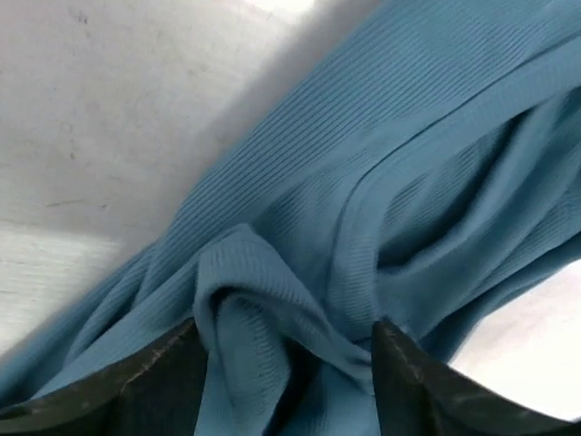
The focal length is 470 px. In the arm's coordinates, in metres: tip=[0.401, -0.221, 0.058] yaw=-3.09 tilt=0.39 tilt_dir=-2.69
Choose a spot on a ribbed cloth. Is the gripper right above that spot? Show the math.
Ribbed cloth: pixel (416, 186)
Spot straight below the gripper: (287, 330)
Gap right in the picture ~ 0.059 m
Gap up in the picture ~ 0.023 m
Picture right, in the arm's axes = (cos(yaw), sin(yaw)) = (cos(-3.09), sin(-3.09)) = (-0.999, -0.052)
Picture up, in the arm's axes = (-sin(yaw), cos(yaw)) = (0.052, -0.999)
Move = gap right * picture right + gap up * picture up = 0.059 * (-0.999, -0.052) + 0.023 * (0.052, -0.999) = (-0.058, -0.026) m
Target = tip + move = (0.401, -0.221) + (-0.058, -0.026) = (0.343, -0.247) m
Length of the move = sqrt((-0.058)**2 + (-0.026)**2) = 0.064 m
Lined up (within 0.02 m)? 0.064 >= 0.02, so no
